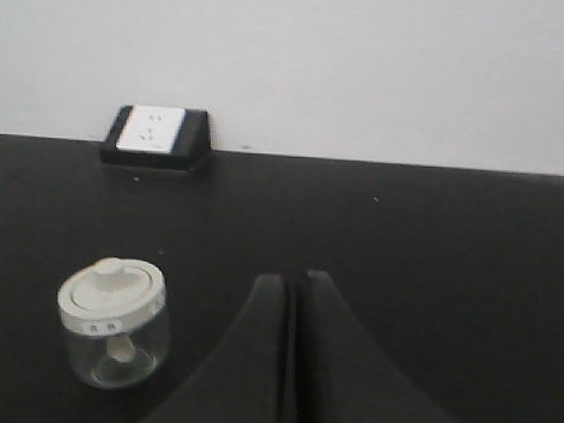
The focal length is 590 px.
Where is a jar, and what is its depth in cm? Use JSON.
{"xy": [113, 302], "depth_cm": 44.5}
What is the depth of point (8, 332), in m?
0.544
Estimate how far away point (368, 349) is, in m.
0.090
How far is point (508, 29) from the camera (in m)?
0.766
